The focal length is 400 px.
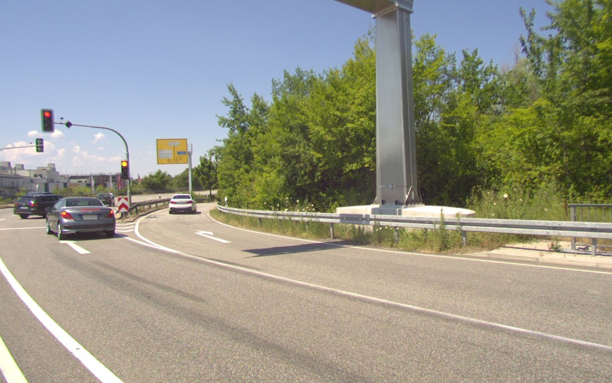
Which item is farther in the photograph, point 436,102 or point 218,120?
point 218,120

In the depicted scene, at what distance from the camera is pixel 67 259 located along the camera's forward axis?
912cm

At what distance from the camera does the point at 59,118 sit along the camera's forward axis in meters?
24.9

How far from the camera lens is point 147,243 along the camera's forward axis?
12674 millimetres

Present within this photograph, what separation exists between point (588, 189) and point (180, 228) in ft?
52.2

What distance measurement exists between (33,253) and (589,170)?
17.0m

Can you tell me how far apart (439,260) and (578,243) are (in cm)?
334

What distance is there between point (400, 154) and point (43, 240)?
12.2 m

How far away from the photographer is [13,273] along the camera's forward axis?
24.8 feet

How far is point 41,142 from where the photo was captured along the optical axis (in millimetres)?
41697

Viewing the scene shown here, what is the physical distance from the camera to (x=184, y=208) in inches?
1106

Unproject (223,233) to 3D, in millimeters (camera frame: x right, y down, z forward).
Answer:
(-3235, 1595, 15699)

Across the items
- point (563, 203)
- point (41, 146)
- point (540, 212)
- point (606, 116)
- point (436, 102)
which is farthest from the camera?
point (41, 146)

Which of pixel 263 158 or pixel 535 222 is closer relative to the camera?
pixel 535 222

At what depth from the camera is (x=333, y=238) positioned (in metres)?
13.4

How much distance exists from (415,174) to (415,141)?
1112 millimetres

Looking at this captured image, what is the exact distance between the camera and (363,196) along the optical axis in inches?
764

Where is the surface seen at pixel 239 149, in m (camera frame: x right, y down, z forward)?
(-4.85, -2.96, 29.10)

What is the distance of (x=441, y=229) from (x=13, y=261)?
392 inches

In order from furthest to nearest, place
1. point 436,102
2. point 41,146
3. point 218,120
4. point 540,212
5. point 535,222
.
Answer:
point 41,146, point 218,120, point 436,102, point 540,212, point 535,222

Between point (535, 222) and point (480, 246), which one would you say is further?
point (480, 246)

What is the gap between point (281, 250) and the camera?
35.1 feet

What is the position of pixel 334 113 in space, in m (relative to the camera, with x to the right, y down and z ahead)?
(1.18, -3.17, 16.79)
